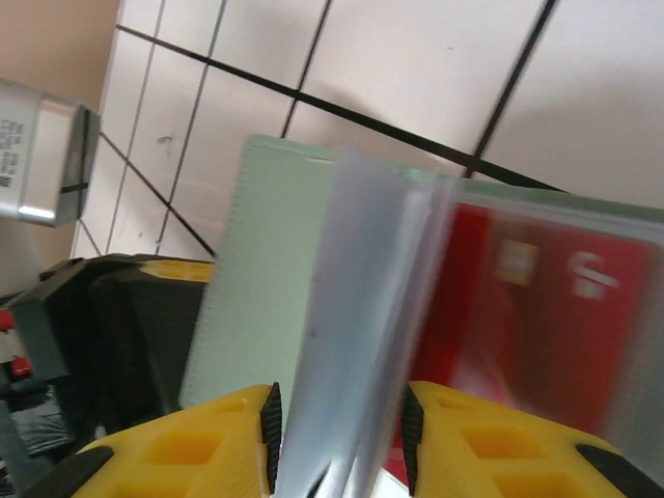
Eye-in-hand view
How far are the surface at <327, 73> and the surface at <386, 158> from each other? 5.5 cm
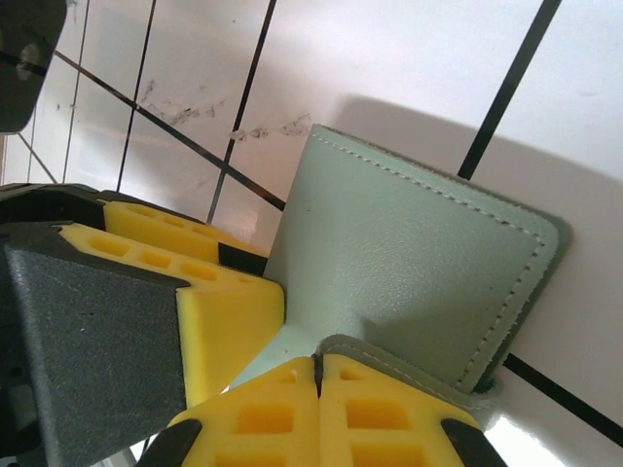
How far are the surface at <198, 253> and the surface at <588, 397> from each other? 11.9 cm
